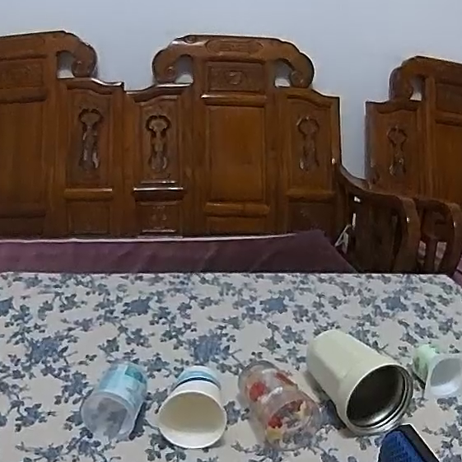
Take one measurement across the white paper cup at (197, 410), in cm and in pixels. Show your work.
Real size ≈ 7.0 cm
Edge pixels: (170, 392), (225, 428)
Size in the image = √((225 − 170)² + (428 − 392)²) = 66 px
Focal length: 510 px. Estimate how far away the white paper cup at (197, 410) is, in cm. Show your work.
Distance = focal length × real size ÷ size in the image = 510 × 7.0 ÷ 66 = 54.1 cm
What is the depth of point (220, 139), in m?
1.572
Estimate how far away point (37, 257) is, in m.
1.418
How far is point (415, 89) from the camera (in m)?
1.550
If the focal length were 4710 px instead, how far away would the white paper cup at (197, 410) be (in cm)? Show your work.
Distance = focal length × real size ÷ size in the image = 4710 × 7.0 ÷ 66 = 499.5 cm
